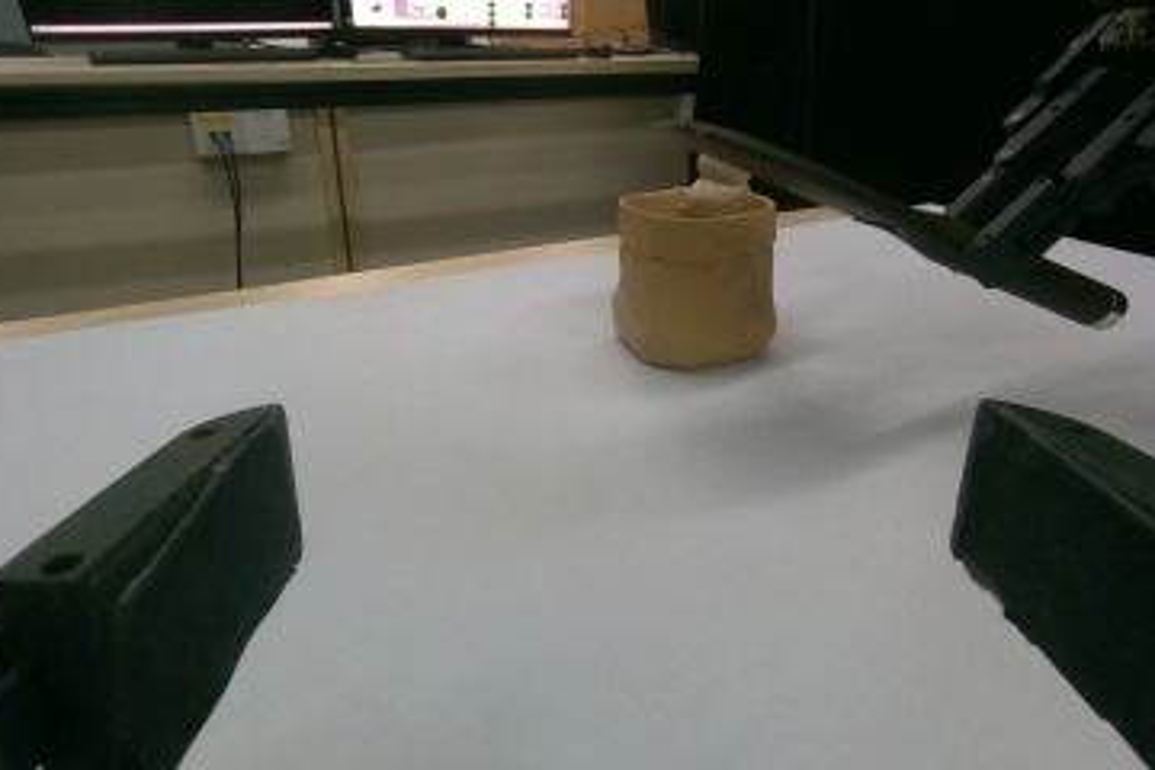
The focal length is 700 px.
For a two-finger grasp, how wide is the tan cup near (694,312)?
I'd put it at 7 cm.
